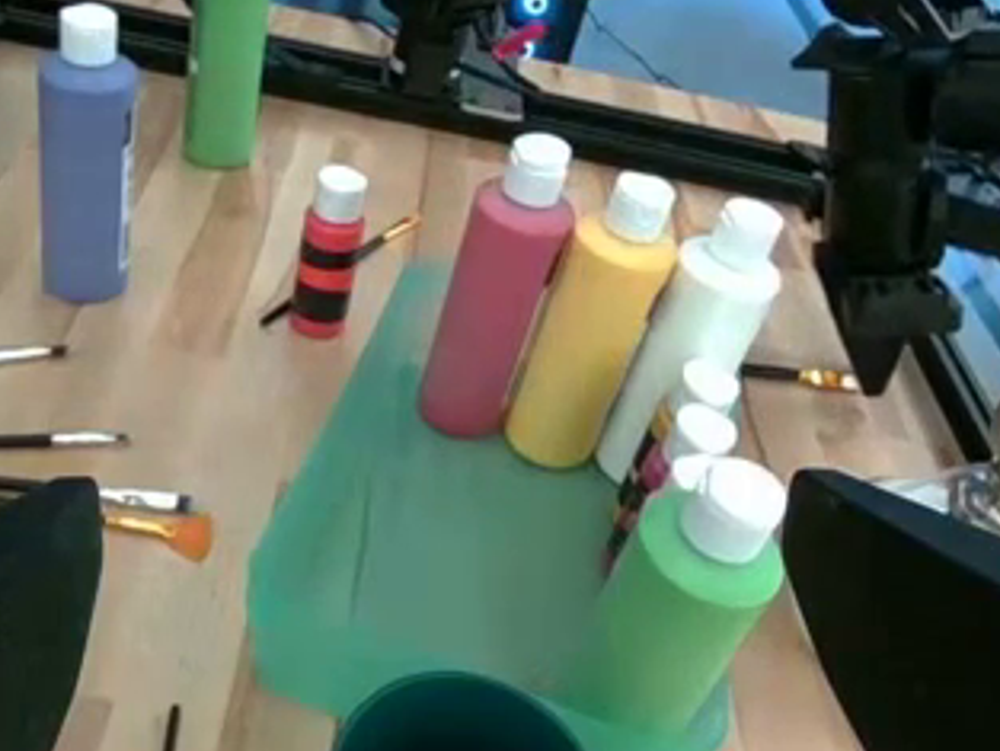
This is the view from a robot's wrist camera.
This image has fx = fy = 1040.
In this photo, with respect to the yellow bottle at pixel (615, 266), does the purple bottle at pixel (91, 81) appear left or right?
left
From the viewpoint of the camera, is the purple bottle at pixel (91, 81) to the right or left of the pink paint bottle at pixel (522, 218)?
left
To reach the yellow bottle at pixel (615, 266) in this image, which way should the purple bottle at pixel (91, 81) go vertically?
down
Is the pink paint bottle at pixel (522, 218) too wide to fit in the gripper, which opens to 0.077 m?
no
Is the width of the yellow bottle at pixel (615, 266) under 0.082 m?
yes
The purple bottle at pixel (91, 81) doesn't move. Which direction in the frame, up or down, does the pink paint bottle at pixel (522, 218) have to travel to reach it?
up
